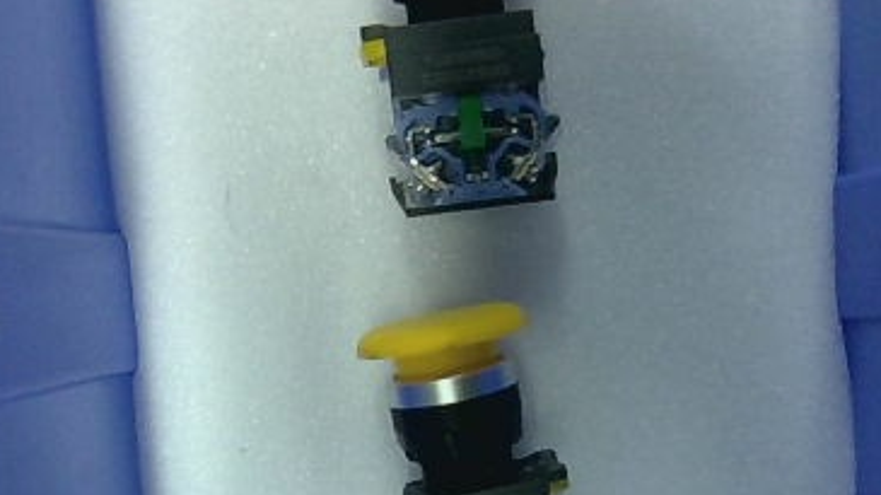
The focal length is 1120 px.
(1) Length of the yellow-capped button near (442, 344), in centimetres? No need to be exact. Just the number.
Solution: 3
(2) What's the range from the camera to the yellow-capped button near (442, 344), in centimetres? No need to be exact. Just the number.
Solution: 24
